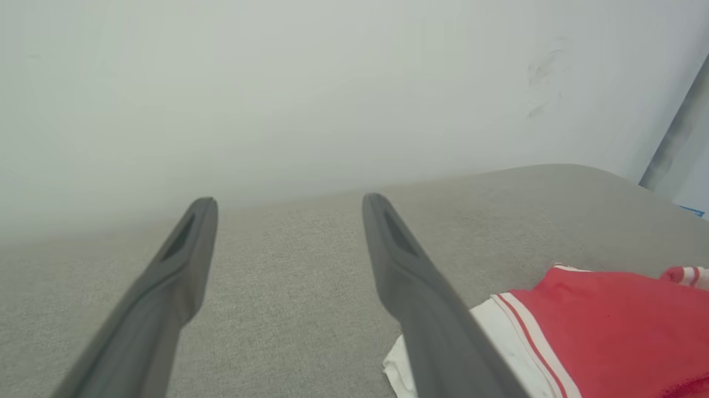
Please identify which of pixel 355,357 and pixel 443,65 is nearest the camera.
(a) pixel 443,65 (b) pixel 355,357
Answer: (b) pixel 355,357
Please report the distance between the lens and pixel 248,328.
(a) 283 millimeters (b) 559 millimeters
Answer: (a) 283 millimeters
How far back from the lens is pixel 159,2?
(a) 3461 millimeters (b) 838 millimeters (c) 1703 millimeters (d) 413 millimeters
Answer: (d) 413 millimeters
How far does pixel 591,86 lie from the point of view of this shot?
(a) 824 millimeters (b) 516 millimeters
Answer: (a) 824 millimeters
